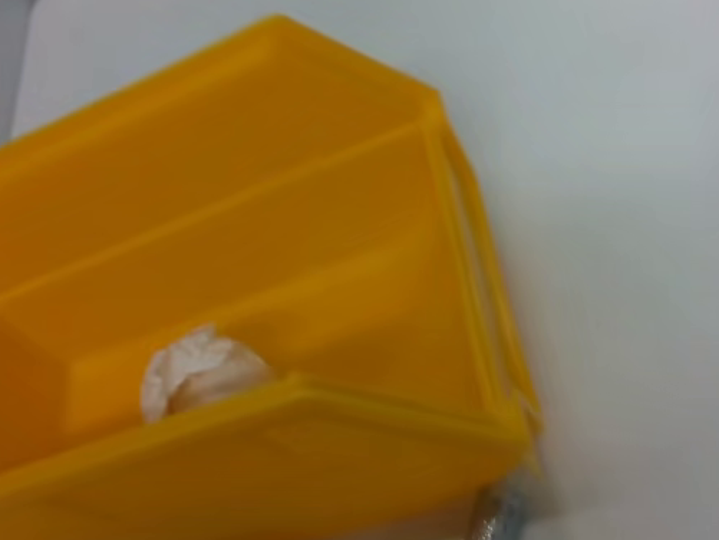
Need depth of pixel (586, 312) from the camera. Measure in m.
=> 0.317
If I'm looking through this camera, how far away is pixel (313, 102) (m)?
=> 0.304
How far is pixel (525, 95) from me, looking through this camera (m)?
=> 0.384
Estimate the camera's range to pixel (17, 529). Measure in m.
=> 0.256
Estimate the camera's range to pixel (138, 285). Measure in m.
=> 0.368
